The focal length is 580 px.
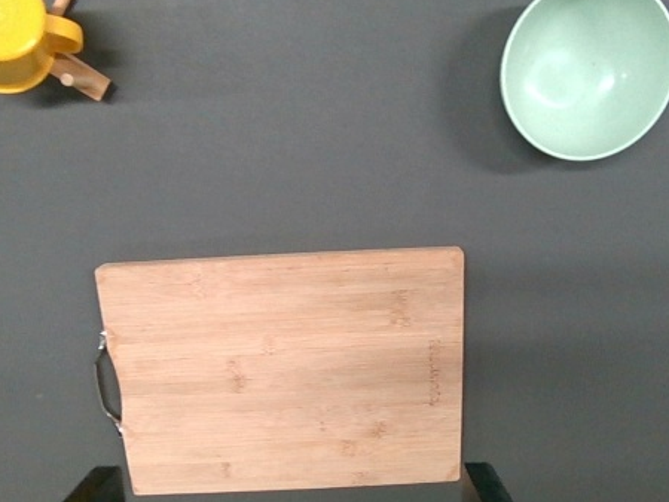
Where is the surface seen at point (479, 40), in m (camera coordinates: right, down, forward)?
(0.121, -0.174, 0.489)

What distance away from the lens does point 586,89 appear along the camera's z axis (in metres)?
0.487

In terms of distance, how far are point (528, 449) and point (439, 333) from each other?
0.165 m

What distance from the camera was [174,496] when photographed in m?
0.577

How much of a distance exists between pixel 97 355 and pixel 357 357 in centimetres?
24.8

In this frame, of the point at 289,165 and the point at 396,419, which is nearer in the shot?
the point at 289,165

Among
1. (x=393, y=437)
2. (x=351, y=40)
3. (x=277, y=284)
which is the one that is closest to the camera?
(x=351, y=40)

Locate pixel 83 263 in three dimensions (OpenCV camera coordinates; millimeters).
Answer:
(-229, 12, 524)

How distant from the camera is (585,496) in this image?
58.2cm

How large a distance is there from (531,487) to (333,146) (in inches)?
15.70

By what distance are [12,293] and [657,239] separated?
59.7 cm

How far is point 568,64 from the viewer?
484 millimetres

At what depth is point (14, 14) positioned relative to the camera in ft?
1.269

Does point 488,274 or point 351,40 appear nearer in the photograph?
point 351,40

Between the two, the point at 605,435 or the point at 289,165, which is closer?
the point at 289,165

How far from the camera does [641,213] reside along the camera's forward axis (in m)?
0.521

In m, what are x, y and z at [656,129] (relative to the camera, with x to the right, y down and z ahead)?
(0.280, -0.105, 0.506)

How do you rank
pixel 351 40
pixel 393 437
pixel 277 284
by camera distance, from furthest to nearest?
pixel 393 437, pixel 277 284, pixel 351 40

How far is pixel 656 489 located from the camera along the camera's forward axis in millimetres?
581

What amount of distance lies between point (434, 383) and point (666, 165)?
284mm

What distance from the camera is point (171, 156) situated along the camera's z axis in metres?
0.505

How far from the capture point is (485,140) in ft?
1.660

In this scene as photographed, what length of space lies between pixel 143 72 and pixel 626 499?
0.626 meters
